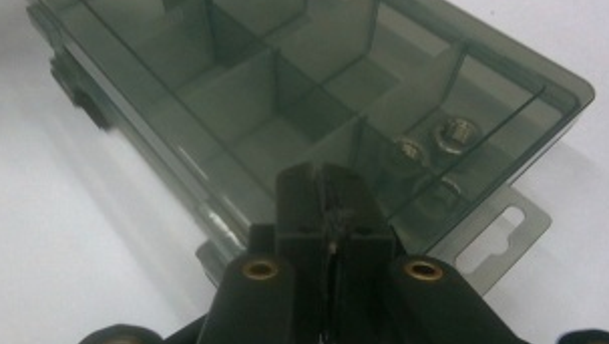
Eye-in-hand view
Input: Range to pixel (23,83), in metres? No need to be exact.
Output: Somewhere near 0.22m.
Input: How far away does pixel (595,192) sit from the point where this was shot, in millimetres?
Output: Roughly 191mm.
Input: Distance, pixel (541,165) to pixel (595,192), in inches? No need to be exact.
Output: Around 1in, point to point.
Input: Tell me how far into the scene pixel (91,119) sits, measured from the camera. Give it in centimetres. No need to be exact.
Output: Its depth is about 20cm.
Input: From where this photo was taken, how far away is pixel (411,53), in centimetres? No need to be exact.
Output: I'd say 21cm.
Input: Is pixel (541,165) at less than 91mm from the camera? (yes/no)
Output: no
